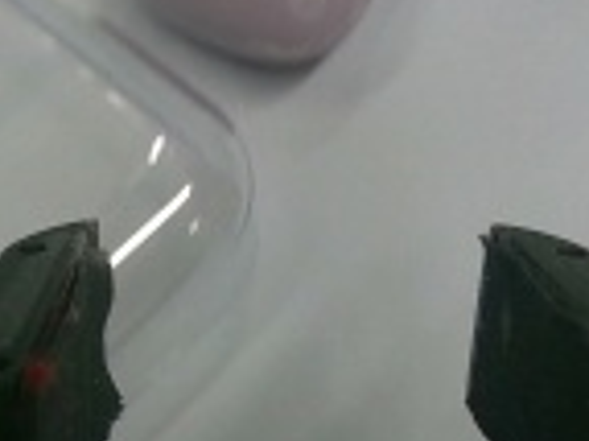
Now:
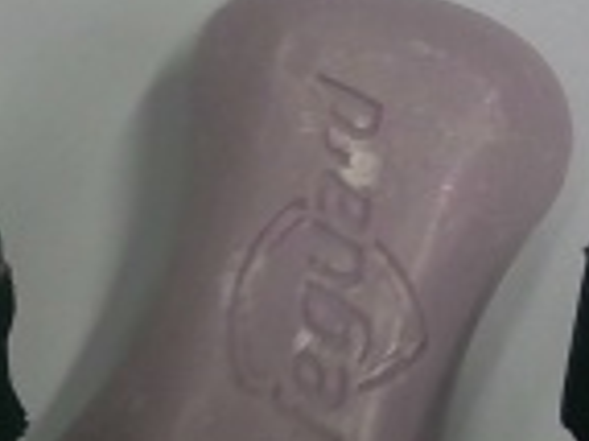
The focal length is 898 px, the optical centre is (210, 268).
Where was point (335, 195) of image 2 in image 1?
out of view
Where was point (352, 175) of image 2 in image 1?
out of view
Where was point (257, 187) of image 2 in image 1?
out of view
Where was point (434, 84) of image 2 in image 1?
out of view
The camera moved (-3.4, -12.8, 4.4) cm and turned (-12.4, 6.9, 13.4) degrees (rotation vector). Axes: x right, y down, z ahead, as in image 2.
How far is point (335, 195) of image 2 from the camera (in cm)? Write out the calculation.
In image 1: out of view, so can't triangulate
Depth ≈ 10.4 cm
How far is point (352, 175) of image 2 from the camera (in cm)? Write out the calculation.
In image 1: out of view, so can't triangulate
Depth ≈ 10.4 cm
